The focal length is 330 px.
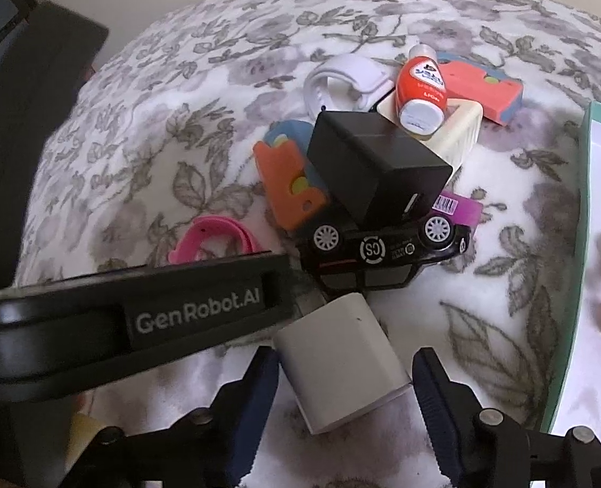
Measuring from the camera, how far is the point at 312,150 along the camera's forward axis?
0.147 metres

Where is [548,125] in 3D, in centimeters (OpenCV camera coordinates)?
(15.4, -8.0, 15.4)

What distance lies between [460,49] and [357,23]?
0.113 metres

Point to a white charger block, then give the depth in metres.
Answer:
[347, 367], 0.107 metres

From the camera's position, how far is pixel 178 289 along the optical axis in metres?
0.072

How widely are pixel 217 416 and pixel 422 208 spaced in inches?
4.43

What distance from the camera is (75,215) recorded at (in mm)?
276

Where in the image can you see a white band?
[347,80]

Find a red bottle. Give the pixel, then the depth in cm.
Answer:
(421, 90), 13.7 cm

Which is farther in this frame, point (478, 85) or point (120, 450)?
point (478, 85)

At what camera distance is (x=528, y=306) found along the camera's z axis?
117mm

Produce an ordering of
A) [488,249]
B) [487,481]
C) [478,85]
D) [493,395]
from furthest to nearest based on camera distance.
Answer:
[478,85], [488,249], [493,395], [487,481]

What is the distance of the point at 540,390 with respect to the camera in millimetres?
99

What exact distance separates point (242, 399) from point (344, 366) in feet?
0.137

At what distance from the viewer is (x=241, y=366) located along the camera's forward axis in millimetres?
149

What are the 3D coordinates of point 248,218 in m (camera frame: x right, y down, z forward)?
(-0.030, -0.015, 0.190)

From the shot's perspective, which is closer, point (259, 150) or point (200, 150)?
point (259, 150)

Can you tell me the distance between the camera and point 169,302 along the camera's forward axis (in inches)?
2.71

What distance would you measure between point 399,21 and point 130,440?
0.355 meters

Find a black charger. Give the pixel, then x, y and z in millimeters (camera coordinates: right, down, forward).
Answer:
[379, 165], at (27, -28, 110)

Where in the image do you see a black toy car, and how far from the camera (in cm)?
(379,250), 12.3 cm

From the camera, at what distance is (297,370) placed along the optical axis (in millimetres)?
112
